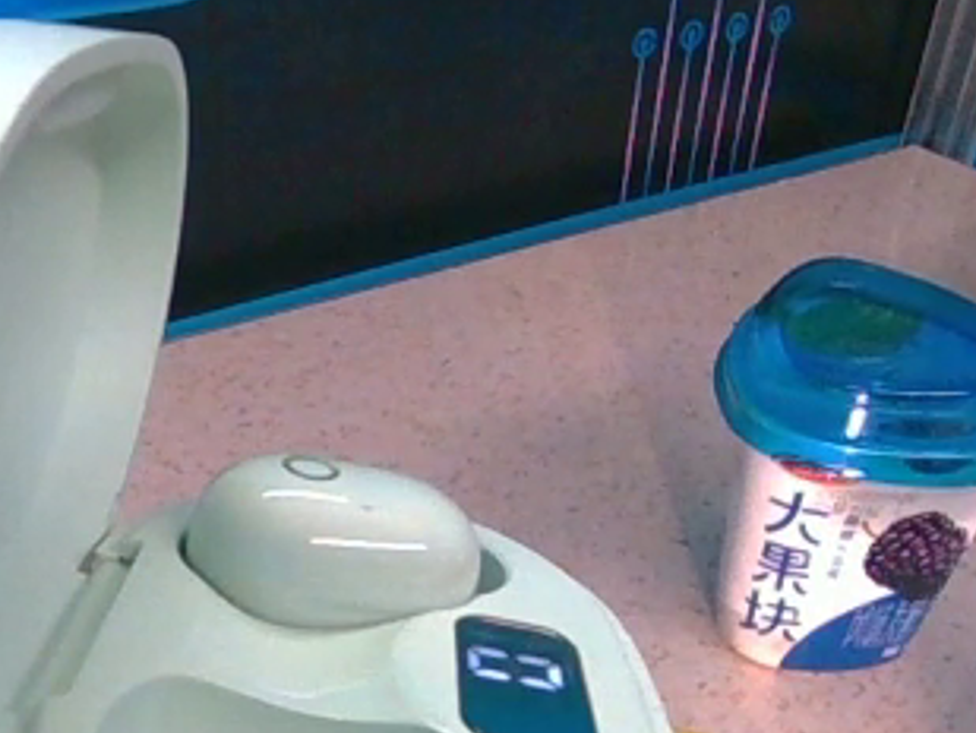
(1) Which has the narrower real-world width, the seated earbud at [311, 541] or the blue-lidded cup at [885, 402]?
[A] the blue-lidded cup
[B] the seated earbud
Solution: [B]
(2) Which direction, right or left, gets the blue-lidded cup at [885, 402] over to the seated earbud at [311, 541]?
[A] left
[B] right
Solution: [A]
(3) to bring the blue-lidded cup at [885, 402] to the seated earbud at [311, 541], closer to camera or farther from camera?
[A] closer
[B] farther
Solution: [A]
